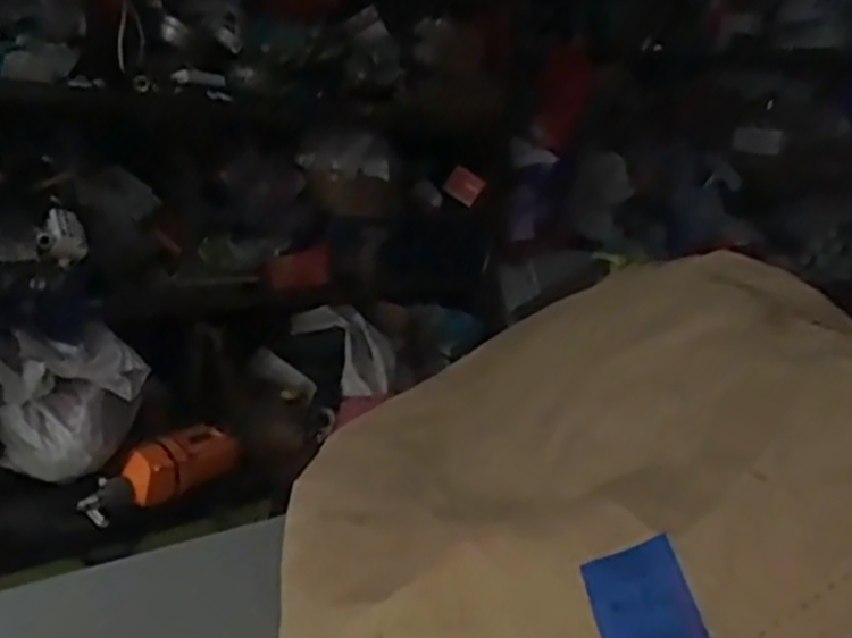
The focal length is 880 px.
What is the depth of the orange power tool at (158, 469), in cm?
173.8
